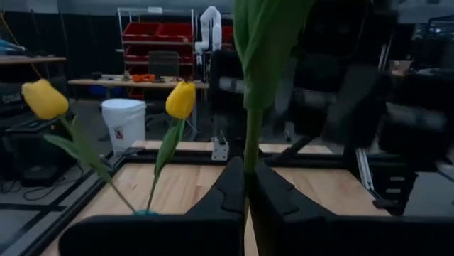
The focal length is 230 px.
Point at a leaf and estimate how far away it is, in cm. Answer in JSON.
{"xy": [65, 144], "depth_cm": 30.8}
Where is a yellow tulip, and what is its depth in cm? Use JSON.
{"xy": [47, 103], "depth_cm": 27.2}
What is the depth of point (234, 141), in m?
0.728
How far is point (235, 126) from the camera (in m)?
0.698
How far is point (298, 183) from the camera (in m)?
0.651
